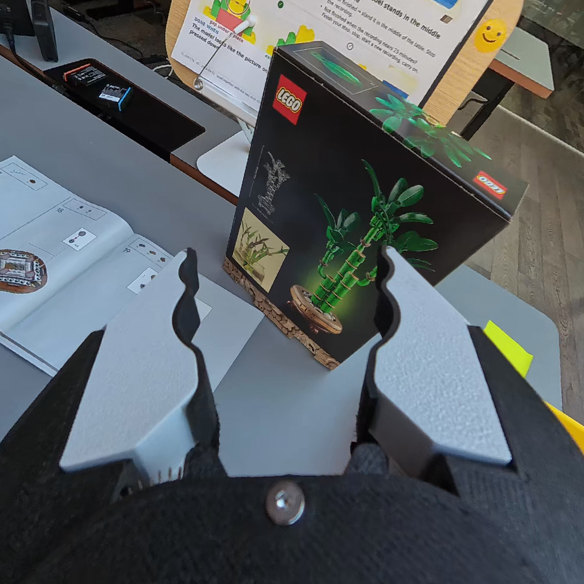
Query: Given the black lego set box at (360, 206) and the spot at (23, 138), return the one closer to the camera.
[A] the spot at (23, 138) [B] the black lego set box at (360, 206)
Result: B
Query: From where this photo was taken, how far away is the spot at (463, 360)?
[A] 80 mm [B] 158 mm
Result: A
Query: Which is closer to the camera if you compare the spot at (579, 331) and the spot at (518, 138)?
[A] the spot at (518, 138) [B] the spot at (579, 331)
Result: B
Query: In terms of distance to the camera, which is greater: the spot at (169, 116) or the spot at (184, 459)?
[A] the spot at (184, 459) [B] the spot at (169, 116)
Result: B
